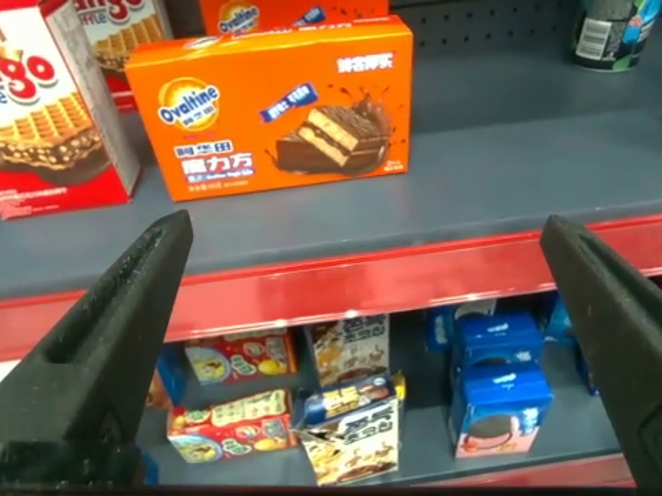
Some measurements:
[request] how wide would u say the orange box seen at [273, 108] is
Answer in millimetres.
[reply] 101 millimetres
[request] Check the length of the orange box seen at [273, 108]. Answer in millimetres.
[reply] 170 millimetres
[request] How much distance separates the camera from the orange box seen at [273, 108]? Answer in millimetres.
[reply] 288 millimetres
